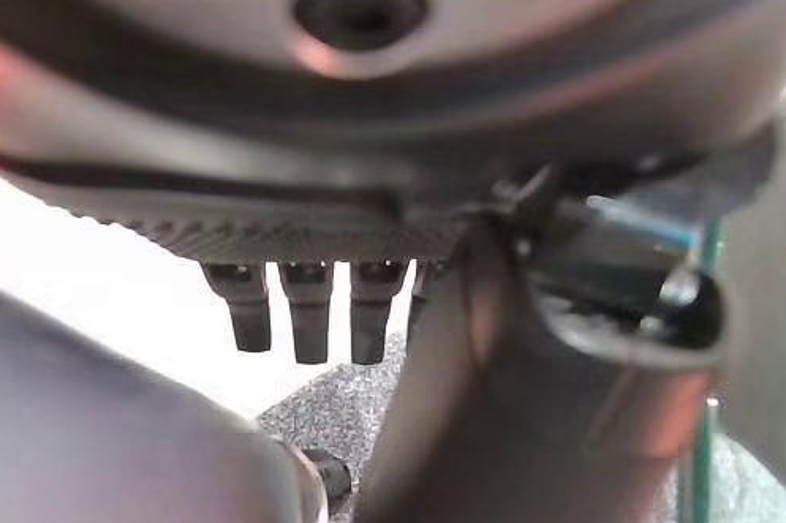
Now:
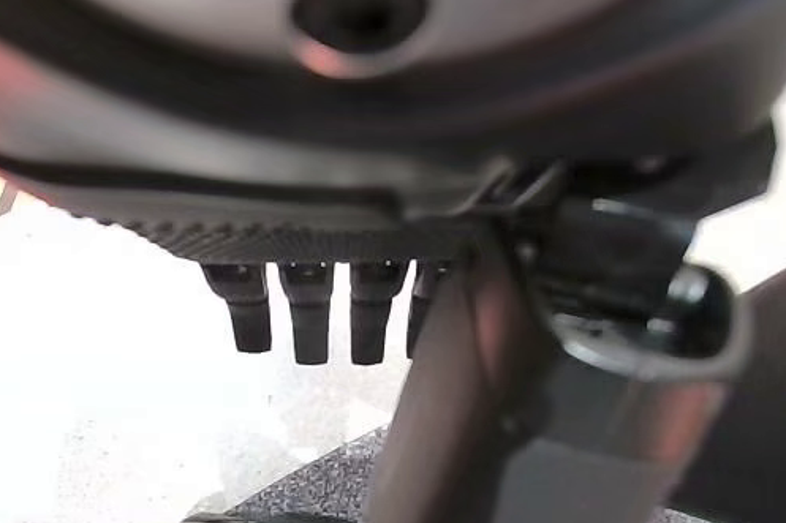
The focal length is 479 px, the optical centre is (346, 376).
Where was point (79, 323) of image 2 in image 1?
[34, 288]
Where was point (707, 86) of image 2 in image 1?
on the gripper
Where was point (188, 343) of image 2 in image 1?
[146, 298]
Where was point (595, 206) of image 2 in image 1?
on the gripper
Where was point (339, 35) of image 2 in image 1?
on the gripper
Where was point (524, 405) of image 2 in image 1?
on the gripper
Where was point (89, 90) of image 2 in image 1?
on the gripper
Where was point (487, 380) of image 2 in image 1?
on the gripper
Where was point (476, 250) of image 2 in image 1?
on the gripper
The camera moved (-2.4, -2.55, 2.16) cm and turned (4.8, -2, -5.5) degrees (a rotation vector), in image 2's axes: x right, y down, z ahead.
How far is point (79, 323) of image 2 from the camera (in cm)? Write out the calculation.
Match in image 1: (34, 288)
Lens distortion: small
Without the rotation = (34, 288) rotated by (-4.8, 2, 5.5) degrees = (69, 303)
Parallax in y = 303 - 323 = -20 px
Pixels from centre = 303 - 376 = -73 px
Depth = (focal length * move down - pixels from centre * move ahead) / parallax = (479 * (-2.55) - (-73) * 2.16) / (-20) = (-1221.45 - (-157.68)) / (-20) = -1063.77 / (-20) = 53.2 cm
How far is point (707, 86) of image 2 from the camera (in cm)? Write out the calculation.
Match in image 1: it moves with the camera, so can't triangulate
Depth: about 4.9 cm
